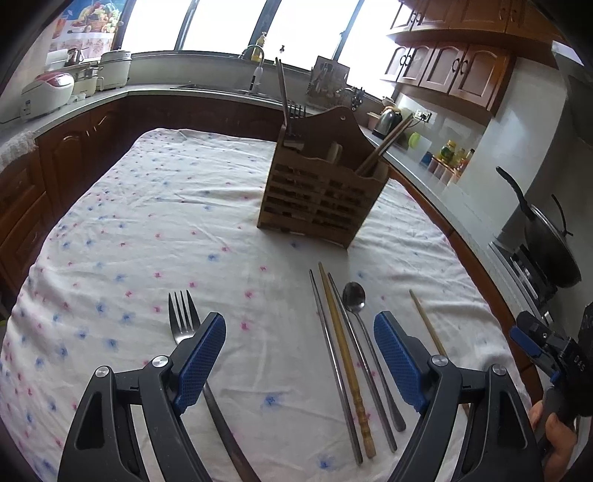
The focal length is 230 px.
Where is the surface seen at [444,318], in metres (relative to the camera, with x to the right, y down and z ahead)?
(0.254, 0.114, 0.328)

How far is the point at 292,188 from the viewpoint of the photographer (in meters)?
0.30

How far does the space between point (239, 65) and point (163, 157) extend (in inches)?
58.04

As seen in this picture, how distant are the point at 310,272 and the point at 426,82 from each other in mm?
1602

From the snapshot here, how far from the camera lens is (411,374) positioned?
71 millimetres

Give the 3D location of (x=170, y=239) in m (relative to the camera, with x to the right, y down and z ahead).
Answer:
(-0.163, -0.016, 0.265)

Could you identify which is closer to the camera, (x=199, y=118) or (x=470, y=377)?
(x=470, y=377)

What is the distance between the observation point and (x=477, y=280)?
512 mm

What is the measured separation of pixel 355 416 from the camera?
0.18 m

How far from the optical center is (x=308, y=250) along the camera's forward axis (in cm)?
33.8

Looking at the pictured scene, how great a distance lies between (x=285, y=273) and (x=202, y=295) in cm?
10.8

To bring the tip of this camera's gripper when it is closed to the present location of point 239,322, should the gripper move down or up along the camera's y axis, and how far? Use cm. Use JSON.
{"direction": "down", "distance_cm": 3.6}

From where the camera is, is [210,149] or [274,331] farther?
[210,149]

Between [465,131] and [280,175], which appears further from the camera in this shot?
[465,131]

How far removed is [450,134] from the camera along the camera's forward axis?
1.24m

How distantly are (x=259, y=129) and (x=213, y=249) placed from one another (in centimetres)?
115.6

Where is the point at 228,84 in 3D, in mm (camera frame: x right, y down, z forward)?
(-518, -1256, 1333)

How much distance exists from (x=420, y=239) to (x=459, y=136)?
1330 mm

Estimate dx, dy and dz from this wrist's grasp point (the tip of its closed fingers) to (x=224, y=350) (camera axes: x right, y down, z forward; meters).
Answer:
(-0.068, 0.056, 0.063)

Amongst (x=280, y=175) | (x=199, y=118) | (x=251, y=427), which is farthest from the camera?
(x=199, y=118)

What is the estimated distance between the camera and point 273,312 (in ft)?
0.80

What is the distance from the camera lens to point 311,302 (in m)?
0.27

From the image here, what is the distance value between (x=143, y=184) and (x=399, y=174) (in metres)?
1.00

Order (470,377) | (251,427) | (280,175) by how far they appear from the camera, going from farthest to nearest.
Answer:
(280,175)
(251,427)
(470,377)

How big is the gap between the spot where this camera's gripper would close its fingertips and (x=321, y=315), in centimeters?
13.8

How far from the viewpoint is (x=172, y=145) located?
449 millimetres

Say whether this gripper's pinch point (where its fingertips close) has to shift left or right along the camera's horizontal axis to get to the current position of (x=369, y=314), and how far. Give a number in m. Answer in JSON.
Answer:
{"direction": "right", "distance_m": 0.095}
